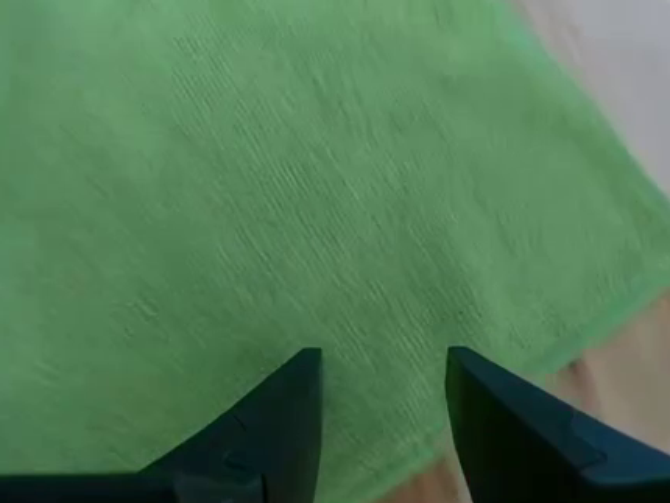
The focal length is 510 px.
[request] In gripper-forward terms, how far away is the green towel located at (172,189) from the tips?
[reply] About 0.9 in.
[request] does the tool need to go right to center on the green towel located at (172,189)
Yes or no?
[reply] No.
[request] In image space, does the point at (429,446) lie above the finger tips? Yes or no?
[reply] No.
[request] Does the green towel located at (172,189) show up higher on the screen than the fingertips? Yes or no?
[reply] Yes.
